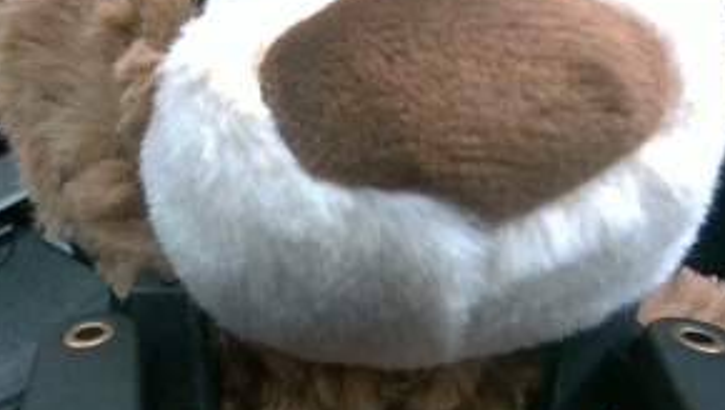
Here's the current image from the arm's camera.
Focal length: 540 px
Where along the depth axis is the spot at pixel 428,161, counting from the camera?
5.2 cm
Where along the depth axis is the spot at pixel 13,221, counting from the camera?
192.5 cm
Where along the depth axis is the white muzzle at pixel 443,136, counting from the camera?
5.2 cm
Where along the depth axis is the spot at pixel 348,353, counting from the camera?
6.3 cm
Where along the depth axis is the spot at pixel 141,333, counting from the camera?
7.2 cm
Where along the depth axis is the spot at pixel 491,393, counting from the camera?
8.0 cm
